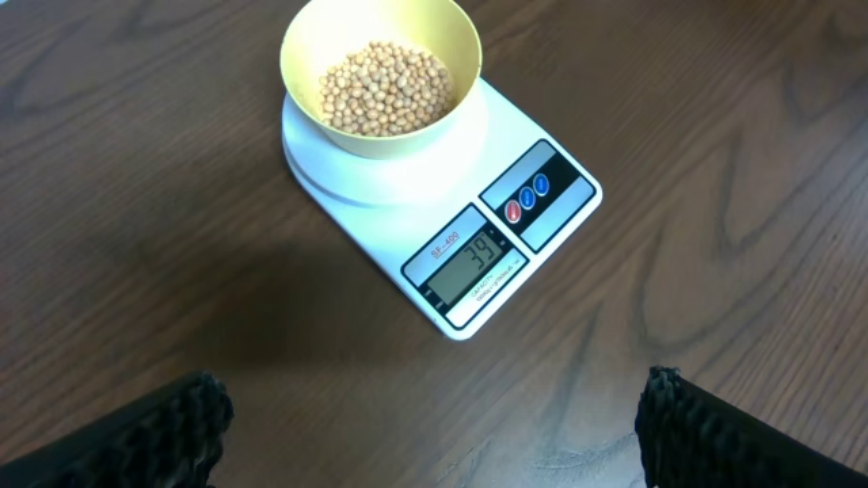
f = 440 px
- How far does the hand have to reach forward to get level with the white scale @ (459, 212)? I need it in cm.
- 20.3 cm
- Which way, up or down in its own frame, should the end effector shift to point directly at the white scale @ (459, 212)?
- down
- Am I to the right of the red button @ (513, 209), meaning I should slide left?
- no
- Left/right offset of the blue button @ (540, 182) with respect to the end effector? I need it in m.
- right: 0.072 m
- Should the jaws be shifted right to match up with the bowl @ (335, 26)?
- no
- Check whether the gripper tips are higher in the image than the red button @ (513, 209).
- no
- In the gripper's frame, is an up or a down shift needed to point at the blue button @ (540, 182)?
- down
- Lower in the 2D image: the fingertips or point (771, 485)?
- point (771, 485)
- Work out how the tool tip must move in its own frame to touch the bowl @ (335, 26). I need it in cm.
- left: 6.7 cm / up: 7.4 cm / forward: 25.3 cm
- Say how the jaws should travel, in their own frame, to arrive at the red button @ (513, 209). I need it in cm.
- right: 5.2 cm / down: 3.8 cm / forward: 20.8 cm
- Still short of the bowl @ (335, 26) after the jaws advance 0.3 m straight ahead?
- no
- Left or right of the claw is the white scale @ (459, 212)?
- right
